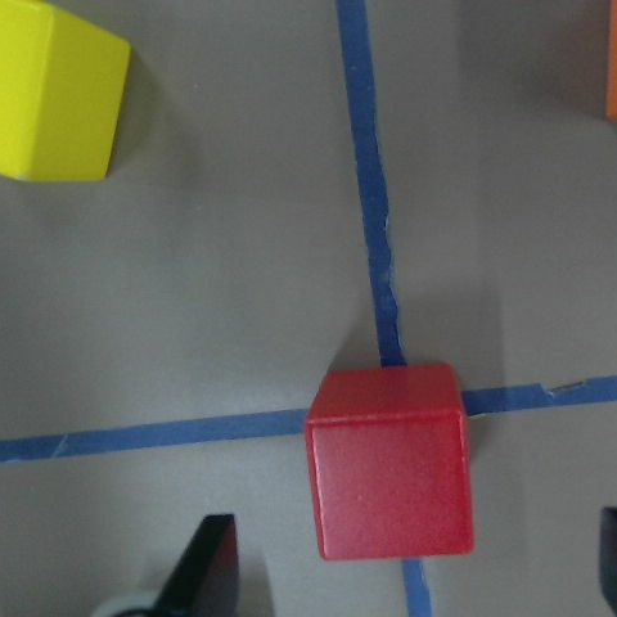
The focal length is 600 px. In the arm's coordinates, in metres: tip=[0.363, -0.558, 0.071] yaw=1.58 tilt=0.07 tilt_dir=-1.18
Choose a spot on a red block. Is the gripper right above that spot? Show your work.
Red block: at (386, 429)
Going straight down, the gripper lands at: (414, 487)
Error right in the picture ≈ -0.008 m
Error up in the picture ≈ 0.018 m
Picture right, in the arm's axes = (cos(yaw), sin(yaw)) = (cos(1.58), sin(1.58)) = (-0.009, 1.000)
Picture up, in the arm's axes = (-sin(yaw), cos(yaw)) = (-1.000, -0.009)
Move = error right × picture right + error up × picture up = -0.008 × (-0.009, 1.000) + 0.018 × (-1.000, -0.009) = (-0.018, -0.008) m
Target = tip + move = (0.363, -0.558) + (-0.018, -0.008) = (0.345, -0.566) m
Distance to move = √((-0.018)² + (-0.008)²) = 0.01970 m
Lined up (within 0.02 m)? 0.01970 < 0.02, so yes
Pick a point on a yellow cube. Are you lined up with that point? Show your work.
Yellow cube: at (40, 73)
Going straight down, the gripper lands at: (414, 487)
Error right in the picture ≈ -0.102 m
Error up in the picture ≈ 0.124 m
Picture right, in the arm's axes = (cos(yaw), sin(yaw)) = (cos(1.58), sin(1.58)) = (-0.009, 1.000)
Picture up, in the arm's axes = (-sin(yaw), cos(yaw)) = (-1.000, -0.009)
Move = error right × picture right + error up × picture up = -0.102 × (-0.009, 1.000) + 0.124 × (-1.000, -0.009) = (-0.123, -0.103) m
Target = tip + move = (0.363, -0.558) + (-0.123, -0.103) = (0.240, -0.661) m
Distance to move = √((-0.123)² + (-0.103)²) = 0.160 m
Lined up (within 0.02 m)? 0.160 ≥ 0.02, so no
